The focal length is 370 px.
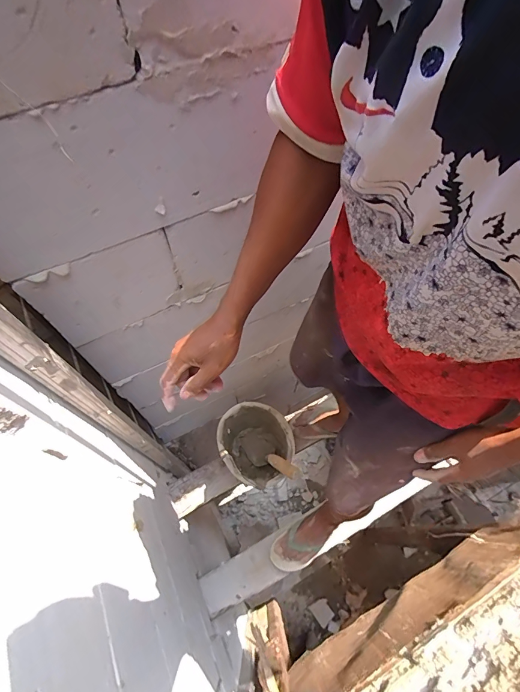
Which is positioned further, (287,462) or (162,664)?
(287,462)

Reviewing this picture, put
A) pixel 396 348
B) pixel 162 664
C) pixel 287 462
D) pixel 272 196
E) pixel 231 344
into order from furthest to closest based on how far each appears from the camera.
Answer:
pixel 287 462 > pixel 162 664 > pixel 231 344 > pixel 272 196 > pixel 396 348

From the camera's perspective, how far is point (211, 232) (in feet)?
2.045

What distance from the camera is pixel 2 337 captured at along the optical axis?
1.395 ft

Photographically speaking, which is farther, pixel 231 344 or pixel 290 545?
pixel 290 545

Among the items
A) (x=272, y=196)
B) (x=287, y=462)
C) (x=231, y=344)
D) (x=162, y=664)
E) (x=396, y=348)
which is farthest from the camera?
(x=287, y=462)

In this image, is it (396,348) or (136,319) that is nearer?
(396,348)

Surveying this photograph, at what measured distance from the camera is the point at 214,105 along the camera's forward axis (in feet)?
1.478

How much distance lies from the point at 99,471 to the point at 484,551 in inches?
44.31

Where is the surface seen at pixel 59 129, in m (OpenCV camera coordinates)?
(-0.214, -0.231, 0.392)

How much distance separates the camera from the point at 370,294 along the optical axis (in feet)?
1.303

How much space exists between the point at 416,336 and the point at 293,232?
0.651 feet

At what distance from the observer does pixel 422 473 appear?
576mm

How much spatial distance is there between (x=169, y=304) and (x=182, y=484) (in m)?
0.746

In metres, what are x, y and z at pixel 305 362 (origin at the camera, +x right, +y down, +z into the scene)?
(0.107, 0.039, 0.856)

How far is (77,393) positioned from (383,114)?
574mm

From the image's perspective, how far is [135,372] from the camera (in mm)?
878

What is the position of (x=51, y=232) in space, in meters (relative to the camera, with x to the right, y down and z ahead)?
(-0.276, -0.150, 0.484)

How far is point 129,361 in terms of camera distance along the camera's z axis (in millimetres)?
812

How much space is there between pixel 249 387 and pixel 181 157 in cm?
96.1

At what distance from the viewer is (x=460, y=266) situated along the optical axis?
0.793 feet

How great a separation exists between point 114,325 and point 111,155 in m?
0.340

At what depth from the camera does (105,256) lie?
56.3 cm
